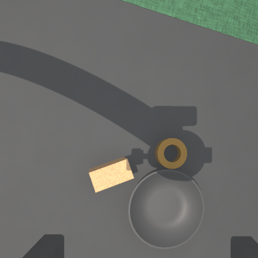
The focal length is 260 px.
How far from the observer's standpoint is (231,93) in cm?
51.1

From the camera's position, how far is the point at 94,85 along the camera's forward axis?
478 millimetres

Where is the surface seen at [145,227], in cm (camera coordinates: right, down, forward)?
(3.0, 17.6, 46.6)

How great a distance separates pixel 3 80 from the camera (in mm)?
459

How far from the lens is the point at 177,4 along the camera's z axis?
1.21 m

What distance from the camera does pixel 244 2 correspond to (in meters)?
1.25

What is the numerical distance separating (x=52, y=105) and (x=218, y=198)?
1.165 ft

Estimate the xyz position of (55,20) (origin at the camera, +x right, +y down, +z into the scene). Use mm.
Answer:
(-131, -194, 475)

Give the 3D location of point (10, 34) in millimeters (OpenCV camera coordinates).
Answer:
(-204, -163, 465)

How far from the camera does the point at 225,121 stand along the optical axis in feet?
1.66

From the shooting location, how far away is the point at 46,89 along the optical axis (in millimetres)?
467

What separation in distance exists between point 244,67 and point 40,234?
1.623 ft

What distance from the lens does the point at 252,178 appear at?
1.666ft

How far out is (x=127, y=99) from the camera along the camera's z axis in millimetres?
484
